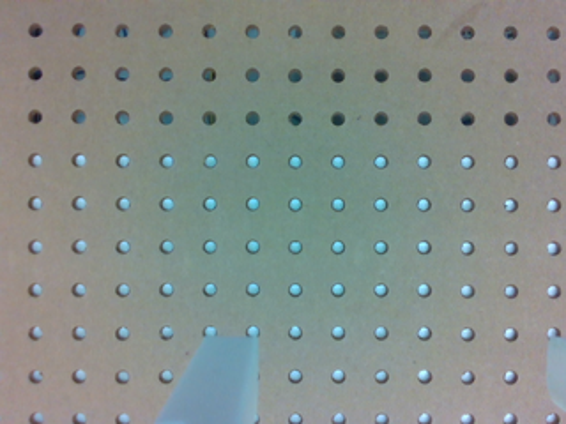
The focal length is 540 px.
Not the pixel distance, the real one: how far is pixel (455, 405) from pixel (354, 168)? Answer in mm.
148 millimeters
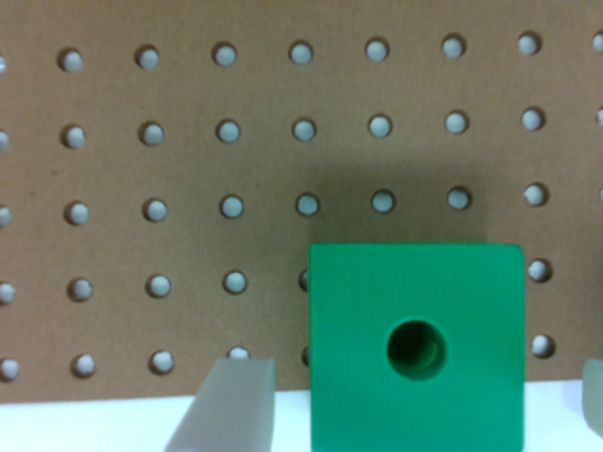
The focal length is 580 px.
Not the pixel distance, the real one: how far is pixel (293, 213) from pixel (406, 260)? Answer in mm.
45 millimeters
